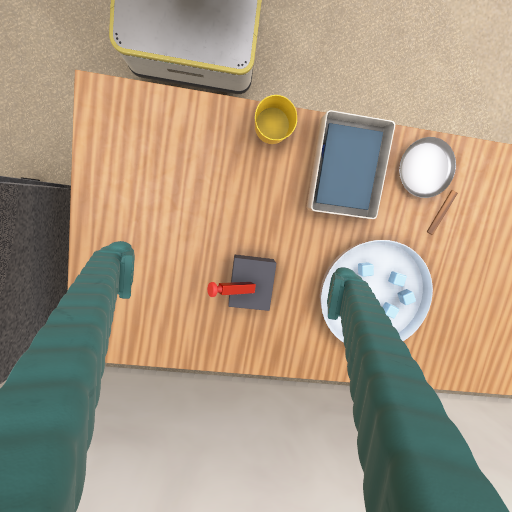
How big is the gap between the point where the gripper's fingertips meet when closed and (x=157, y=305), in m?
0.513

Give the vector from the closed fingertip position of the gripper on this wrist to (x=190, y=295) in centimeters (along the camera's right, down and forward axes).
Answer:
(-14.3, 7.7, 45.2)

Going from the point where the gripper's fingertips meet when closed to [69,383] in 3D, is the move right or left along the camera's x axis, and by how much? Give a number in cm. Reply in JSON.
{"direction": "left", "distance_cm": 3.0}

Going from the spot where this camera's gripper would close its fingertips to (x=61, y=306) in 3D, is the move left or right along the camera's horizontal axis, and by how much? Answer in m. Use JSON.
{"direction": "left", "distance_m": 0.066}

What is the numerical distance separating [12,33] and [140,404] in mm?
1671

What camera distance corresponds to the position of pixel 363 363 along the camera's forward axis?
0.417ft

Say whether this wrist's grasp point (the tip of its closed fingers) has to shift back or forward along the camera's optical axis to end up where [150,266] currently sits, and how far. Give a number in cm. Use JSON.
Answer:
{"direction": "forward", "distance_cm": 43.2}

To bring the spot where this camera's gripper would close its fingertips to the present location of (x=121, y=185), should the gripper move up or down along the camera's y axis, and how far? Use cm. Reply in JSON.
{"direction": "up", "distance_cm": 18.5}

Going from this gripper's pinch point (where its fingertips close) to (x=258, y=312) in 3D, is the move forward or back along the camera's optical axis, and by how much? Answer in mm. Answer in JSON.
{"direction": "forward", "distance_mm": 474}

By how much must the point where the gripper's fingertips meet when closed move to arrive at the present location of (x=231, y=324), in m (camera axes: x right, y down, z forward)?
(-0.042, 0.155, 0.474)

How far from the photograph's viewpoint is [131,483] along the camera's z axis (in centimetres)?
95.3

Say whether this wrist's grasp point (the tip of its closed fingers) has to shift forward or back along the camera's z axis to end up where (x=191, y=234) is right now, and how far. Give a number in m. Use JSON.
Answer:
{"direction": "forward", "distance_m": 0.426}

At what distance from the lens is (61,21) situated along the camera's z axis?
4.173ft

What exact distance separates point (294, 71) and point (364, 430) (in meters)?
1.569

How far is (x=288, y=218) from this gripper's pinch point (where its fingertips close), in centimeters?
46.3

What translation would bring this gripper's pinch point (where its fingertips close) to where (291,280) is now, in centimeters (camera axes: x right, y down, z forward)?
(11.2, 4.1, 46.6)

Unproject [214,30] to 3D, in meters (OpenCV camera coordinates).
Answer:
(-0.148, -0.806, 1.073)

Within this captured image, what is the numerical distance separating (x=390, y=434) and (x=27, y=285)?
0.901m

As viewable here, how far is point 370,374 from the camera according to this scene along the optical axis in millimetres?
117

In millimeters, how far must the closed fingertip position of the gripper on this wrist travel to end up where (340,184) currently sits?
496
